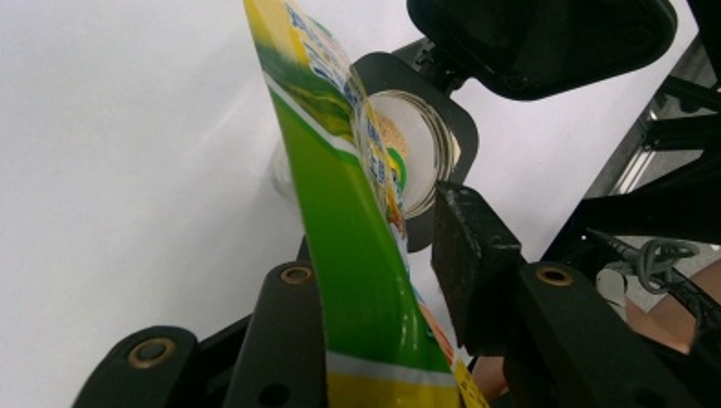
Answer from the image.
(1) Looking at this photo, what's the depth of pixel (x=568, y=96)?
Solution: Maybe 32.0 centimeters.
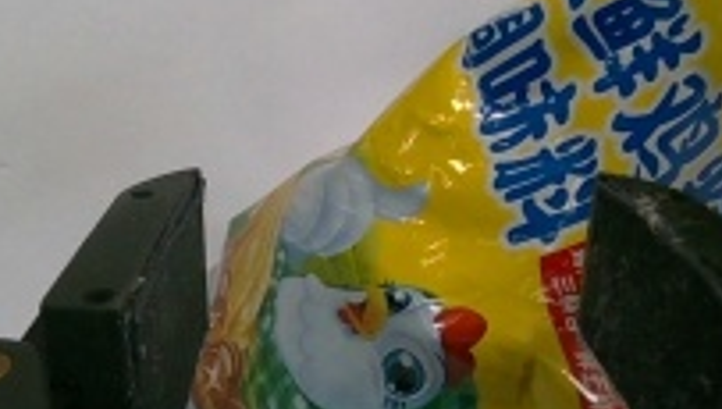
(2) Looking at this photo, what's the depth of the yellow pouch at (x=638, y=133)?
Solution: Maybe 14.6 centimeters.
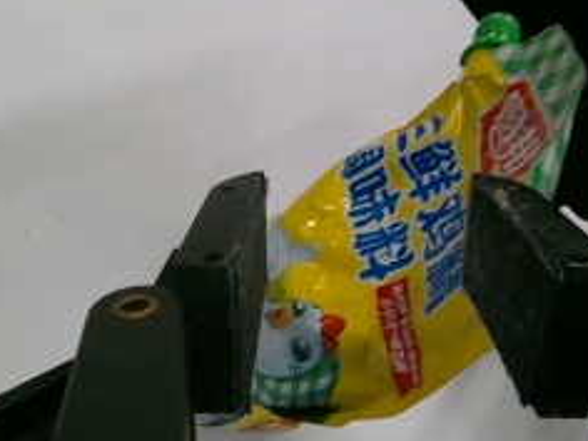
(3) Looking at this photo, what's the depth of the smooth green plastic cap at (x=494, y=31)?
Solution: Maybe 19.9 centimeters.
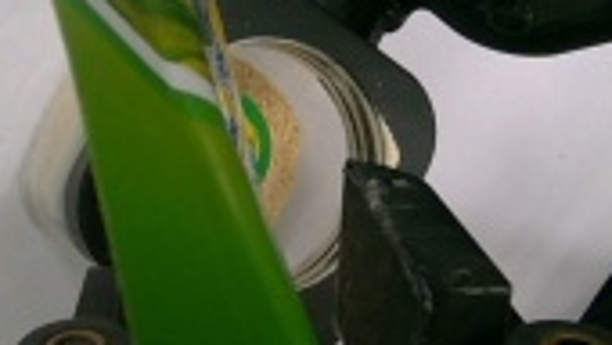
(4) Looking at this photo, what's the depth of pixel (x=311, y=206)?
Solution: Maybe 19.2 centimeters.
